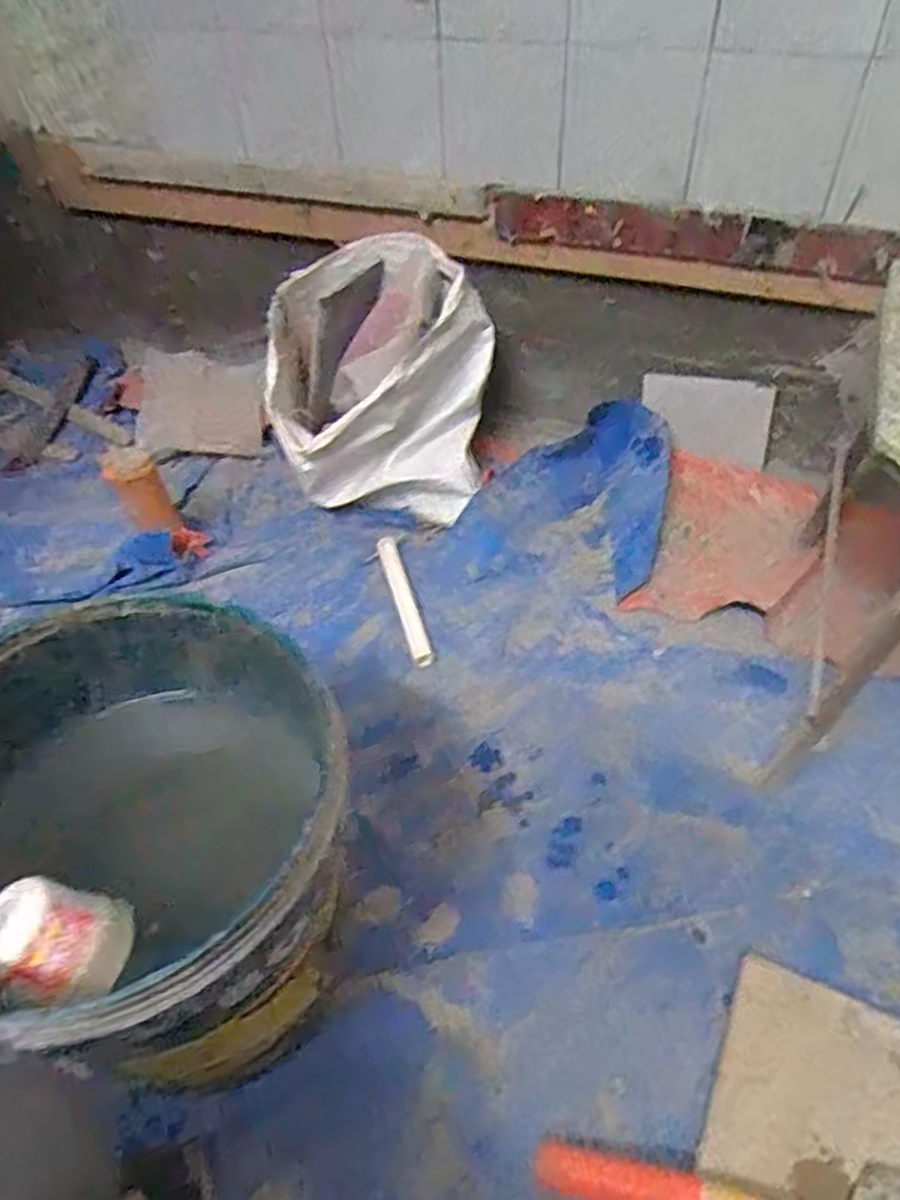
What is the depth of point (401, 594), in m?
0.98
